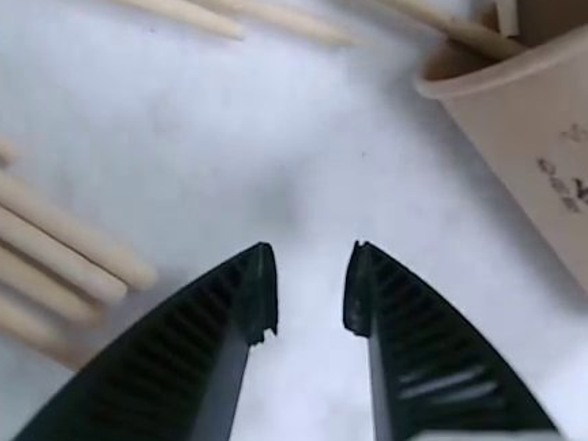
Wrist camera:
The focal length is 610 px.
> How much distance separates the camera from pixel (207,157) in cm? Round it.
15 centimetres.
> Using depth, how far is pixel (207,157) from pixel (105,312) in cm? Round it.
4 centimetres.
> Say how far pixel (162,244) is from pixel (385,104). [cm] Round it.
7 centimetres.
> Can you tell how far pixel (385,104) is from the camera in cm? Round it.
16 centimetres.
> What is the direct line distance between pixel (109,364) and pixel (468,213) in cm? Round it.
11 centimetres.
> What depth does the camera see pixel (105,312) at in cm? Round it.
14 centimetres.
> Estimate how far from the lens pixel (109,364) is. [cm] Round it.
10 centimetres.
